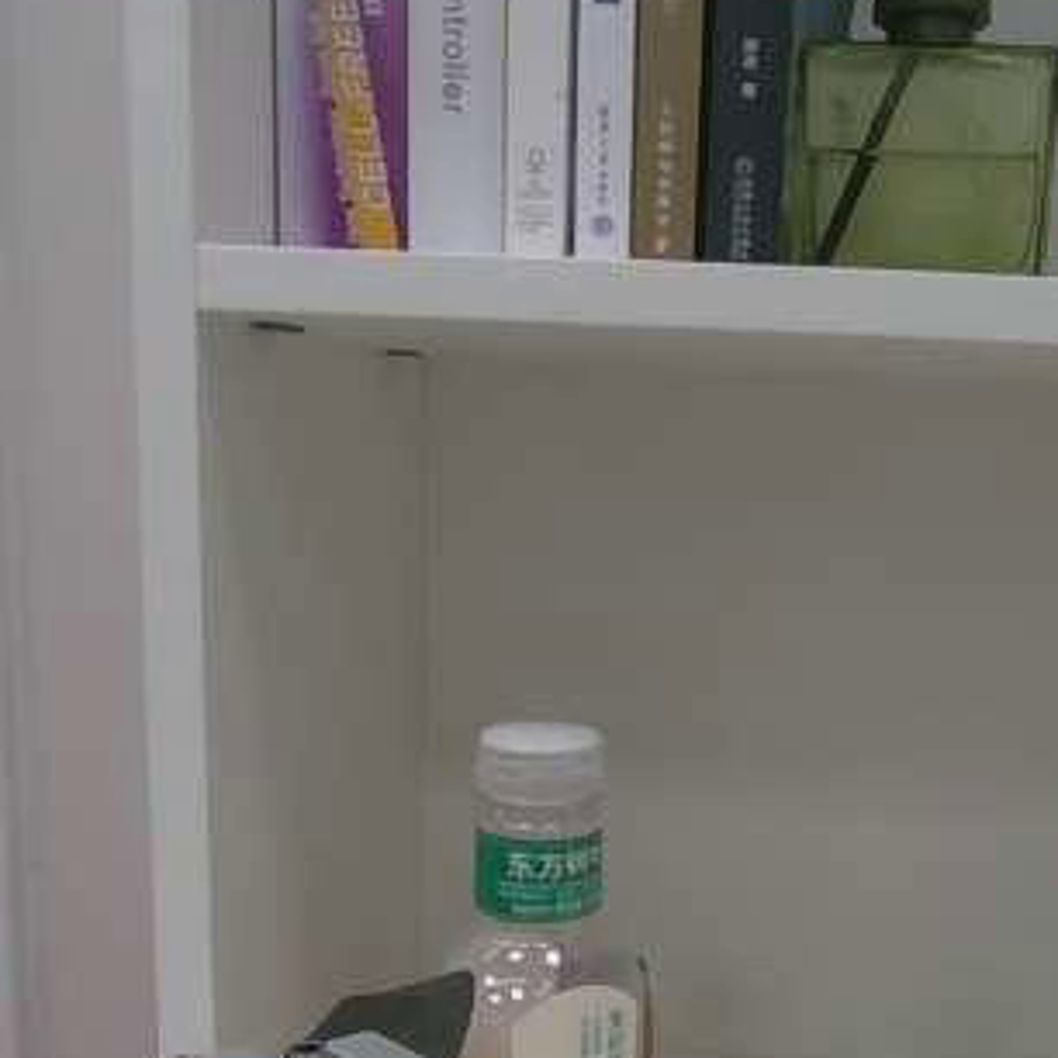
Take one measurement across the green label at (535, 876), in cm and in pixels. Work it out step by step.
Real size ≈ 4.0 cm
Opposite edges: (475, 875), (602, 879)
Apparent size = √((602 - 475)² + (879 - 875)²) = 127 px
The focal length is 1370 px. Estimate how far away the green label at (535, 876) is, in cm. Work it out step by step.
Distance from the camera = focal length × real size / apparent size = 1370 × 4.0 / 127 = 43.1 cm
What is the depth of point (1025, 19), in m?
0.57
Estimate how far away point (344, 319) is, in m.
0.40
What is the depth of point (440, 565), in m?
0.63
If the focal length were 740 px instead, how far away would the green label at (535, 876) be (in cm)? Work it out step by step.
Distance from the camera = focal length × real size / apparent size = 740 × 4.0 / 127 = 23.3 cm
